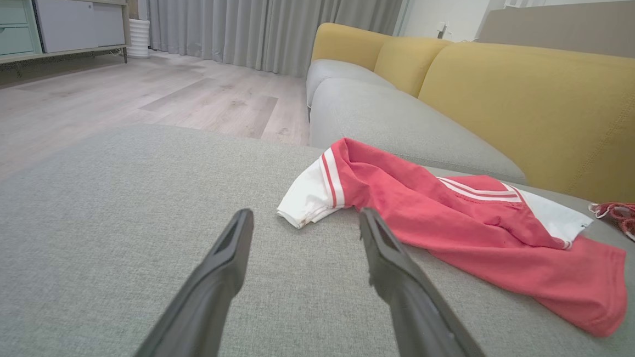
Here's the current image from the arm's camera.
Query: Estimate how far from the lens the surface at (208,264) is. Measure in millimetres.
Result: About 76 millimetres.
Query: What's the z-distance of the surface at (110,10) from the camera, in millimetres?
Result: About 2117 millimetres.
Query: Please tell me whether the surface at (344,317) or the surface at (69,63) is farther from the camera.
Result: The surface at (69,63).
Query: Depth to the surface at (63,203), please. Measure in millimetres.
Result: About 238 millimetres.
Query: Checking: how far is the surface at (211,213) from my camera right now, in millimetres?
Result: About 260 millimetres.
